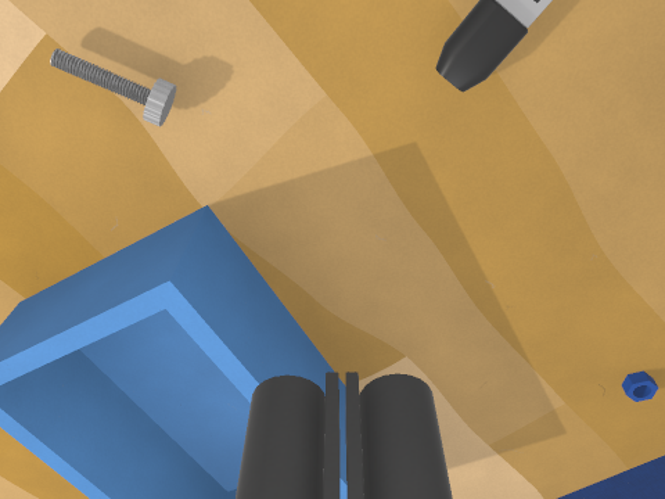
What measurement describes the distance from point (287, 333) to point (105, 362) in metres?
0.073

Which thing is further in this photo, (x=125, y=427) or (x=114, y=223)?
(x=125, y=427)

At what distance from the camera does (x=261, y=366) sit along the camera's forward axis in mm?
168

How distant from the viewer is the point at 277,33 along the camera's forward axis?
5.90 inches

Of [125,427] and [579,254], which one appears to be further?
[125,427]

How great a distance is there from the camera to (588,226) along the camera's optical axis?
17.5 centimetres

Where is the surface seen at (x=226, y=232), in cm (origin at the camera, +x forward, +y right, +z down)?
(18.2, -3.4, -0.5)

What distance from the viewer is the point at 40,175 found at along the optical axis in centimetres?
17.6

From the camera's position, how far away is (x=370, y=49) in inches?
5.93

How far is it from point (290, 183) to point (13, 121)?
0.082 m

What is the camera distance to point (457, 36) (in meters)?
0.140

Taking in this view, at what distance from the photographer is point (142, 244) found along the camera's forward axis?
0.595 ft

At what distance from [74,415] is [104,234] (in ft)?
0.209

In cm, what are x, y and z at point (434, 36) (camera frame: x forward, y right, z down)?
(14.8, 2.6, -5.5)

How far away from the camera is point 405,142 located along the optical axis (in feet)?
0.537

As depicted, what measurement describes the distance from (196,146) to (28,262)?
2.99 inches

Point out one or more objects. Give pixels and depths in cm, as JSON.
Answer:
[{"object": "nut", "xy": [639, 386], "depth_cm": 20.3}, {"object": "bolt", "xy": [104, 76], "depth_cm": 15.1}, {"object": "tray", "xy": [148, 372], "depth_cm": 21.5}, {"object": "plug", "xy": [485, 39], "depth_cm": 13.8}]

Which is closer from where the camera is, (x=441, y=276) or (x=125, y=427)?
(x=441, y=276)
